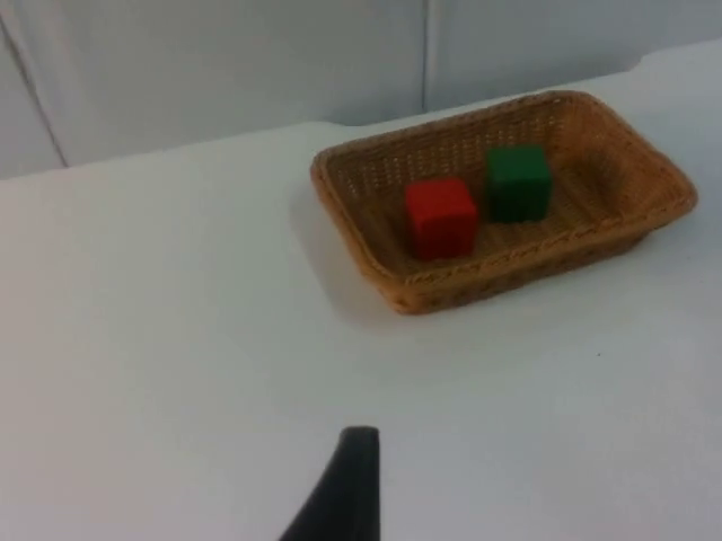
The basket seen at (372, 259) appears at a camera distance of 52cm.
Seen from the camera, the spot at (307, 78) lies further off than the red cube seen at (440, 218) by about 17cm.
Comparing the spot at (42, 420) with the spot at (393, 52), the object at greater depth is the spot at (393, 52).
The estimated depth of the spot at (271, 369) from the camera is 54cm.
